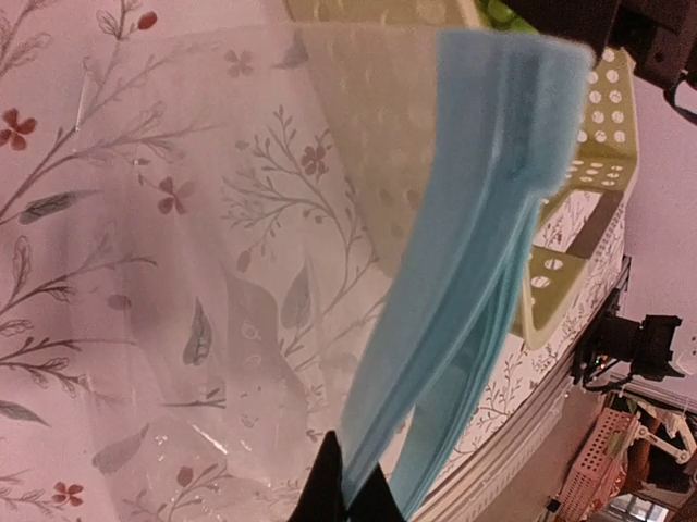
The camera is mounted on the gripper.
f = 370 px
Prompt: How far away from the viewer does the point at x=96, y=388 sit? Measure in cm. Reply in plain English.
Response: It's roughly 10.9 cm from the lens.

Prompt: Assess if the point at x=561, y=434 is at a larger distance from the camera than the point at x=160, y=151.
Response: Yes

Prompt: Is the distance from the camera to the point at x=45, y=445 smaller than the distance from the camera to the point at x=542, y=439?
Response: Yes

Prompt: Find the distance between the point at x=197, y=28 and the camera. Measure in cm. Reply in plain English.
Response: Close to 11.0 cm.

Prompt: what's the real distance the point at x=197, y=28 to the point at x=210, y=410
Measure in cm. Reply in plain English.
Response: That's roughly 14.9 cm.

